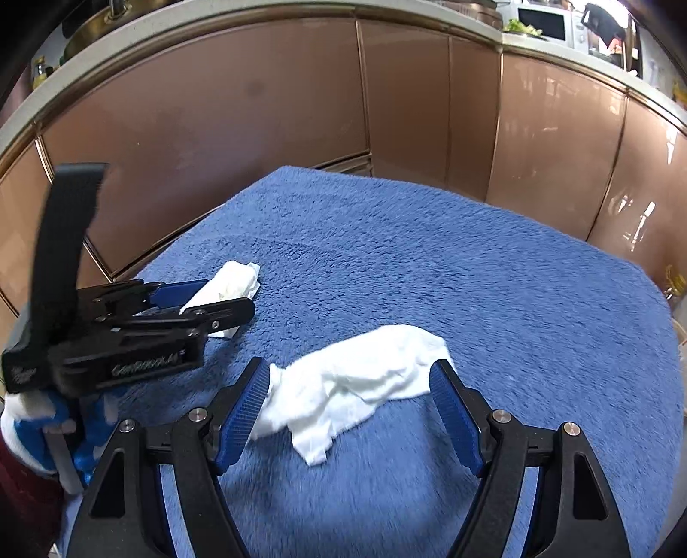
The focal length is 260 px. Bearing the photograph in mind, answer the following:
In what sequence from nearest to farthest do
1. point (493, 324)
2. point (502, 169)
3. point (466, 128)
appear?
1. point (493, 324)
2. point (466, 128)
3. point (502, 169)

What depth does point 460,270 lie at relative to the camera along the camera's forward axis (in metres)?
0.194

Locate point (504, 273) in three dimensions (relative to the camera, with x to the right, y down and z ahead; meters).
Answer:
(0.124, -0.015, 0.186)

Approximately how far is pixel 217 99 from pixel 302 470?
1.478 ft

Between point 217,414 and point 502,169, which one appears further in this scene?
point 502,169

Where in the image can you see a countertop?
[558,47]

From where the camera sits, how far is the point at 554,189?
2.115 ft

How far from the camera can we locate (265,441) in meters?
0.125

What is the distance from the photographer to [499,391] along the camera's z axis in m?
0.129

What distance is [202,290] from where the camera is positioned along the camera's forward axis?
0.190 m

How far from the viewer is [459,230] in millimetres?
225

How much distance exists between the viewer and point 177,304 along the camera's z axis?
0.586ft

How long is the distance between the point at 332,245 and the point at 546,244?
20.7cm

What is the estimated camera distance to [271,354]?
0.163 meters

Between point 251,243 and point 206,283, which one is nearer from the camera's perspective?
point 206,283

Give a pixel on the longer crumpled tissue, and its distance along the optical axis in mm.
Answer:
(357, 382), 129 mm

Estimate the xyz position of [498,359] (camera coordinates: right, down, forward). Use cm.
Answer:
(9.2, 4.2, 14.2)

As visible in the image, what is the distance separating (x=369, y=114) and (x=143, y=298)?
0.507 m

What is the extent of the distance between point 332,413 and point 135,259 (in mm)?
434
